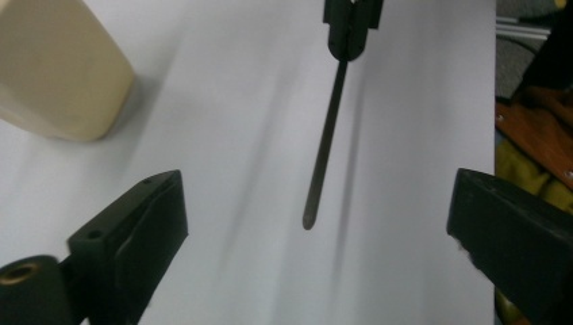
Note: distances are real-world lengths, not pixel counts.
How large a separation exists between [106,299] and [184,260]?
6.01 inches

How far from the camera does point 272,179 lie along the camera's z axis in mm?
225

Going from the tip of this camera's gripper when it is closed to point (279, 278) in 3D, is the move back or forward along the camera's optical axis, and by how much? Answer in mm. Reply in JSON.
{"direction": "forward", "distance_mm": 84}

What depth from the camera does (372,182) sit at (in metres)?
0.221

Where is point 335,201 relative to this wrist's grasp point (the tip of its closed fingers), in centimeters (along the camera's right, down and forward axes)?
(2.6, 2.1, 10.3)

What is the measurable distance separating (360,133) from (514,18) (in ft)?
4.413

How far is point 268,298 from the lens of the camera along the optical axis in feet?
0.632

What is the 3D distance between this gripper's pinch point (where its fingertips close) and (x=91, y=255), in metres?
0.075

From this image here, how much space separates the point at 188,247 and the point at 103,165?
10.1 cm

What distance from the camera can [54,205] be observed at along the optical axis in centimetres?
22.4

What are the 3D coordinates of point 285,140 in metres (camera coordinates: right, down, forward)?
(-0.001, -0.018, 0.238)

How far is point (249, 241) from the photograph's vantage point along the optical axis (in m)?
0.208

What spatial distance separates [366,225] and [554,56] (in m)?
0.405

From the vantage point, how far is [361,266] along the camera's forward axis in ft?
0.650

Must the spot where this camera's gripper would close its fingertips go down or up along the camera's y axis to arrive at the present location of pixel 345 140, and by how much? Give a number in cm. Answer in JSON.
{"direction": "up", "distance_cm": 2.5}

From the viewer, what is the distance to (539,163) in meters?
0.267

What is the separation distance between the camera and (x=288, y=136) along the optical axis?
0.239 metres

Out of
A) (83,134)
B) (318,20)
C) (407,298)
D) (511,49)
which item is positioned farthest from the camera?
(511,49)

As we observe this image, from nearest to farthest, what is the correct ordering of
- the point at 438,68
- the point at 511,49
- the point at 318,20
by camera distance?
the point at 438,68, the point at 318,20, the point at 511,49

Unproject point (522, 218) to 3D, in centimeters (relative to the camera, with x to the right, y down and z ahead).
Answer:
(5.5, 1.3, 6.7)

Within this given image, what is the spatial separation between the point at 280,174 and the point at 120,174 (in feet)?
0.417

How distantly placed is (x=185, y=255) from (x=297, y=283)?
3.18 inches

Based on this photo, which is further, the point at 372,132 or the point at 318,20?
the point at 318,20

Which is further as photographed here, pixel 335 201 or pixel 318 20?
pixel 318 20

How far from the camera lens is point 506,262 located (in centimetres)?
7.2

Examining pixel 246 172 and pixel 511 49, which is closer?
pixel 246 172

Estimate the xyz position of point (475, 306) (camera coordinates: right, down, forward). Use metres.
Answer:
(0.120, 0.092, 0.185)
